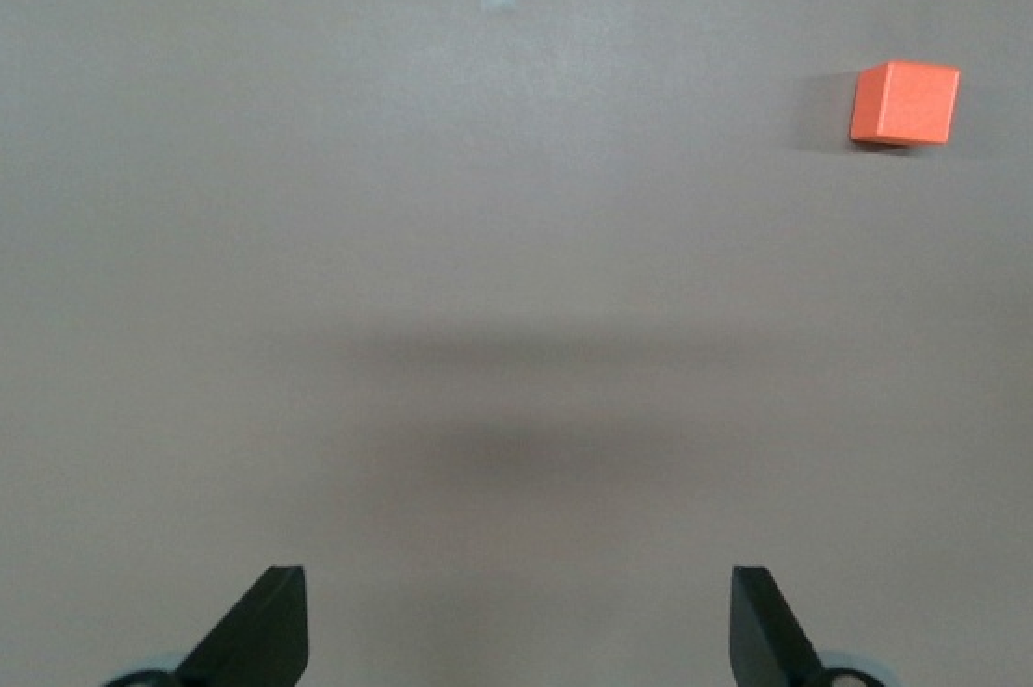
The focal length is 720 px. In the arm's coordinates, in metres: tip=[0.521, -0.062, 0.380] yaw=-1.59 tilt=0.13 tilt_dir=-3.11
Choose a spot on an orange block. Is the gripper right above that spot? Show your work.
Orange block: pixel (905, 99)
Spot straight below the gripper: (549, 285)
Offset right in the picture ~ 0.241 m
Offset up in the picture ~ 0.128 m
Picture right, in the arm's axes = (cos(yaw), sin(yaw)) = (cos(-1.59), sin(-1.59)) = (-0.019, -1.000)
Picture up, in the arm's axes = (-sin(yaw), cos(yaw)) = (1.000, -0.019)
Move = offset right * picture right + offset up * picture up = 0.241 * (-0.019, -1.000) + 0.128 * (1.000, -0.019) = (0.123, -0.243) m
Goal = tip + move = (0.521, -0.062) + (0.123, -0.243) = (0.644, -0.305) m
Distance to move = sqrt(0.123**2 + (-0.243)**2) = 0.272 m
Lined up (within 0.02 m)? 0.272 >= 0.02, so no
